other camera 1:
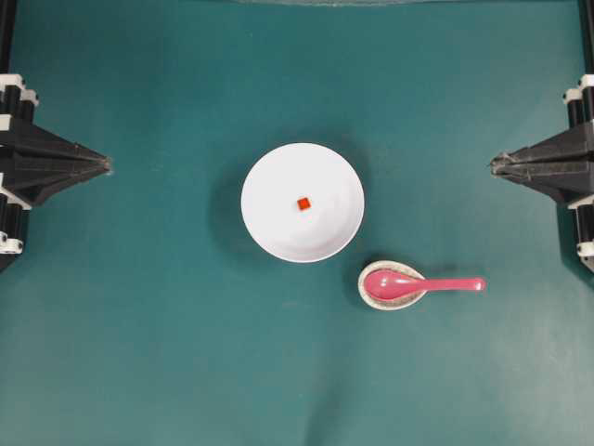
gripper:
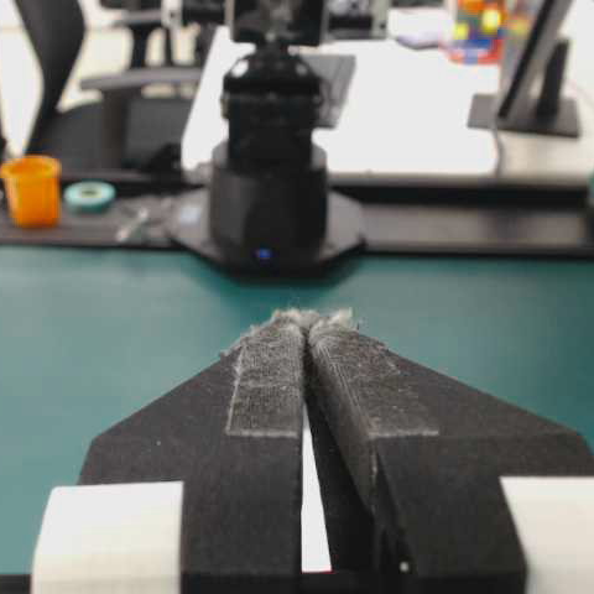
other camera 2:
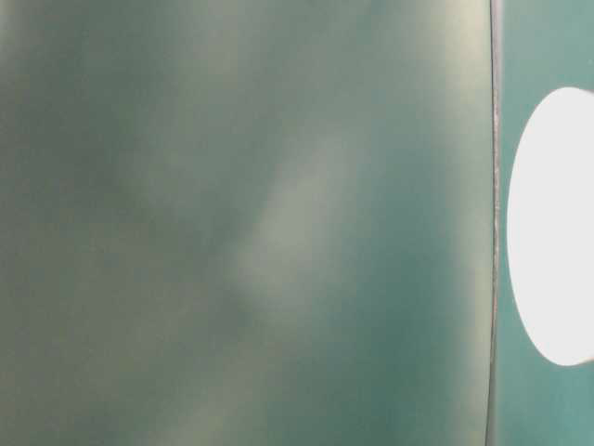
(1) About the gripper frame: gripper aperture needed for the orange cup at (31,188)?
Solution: 55 mm
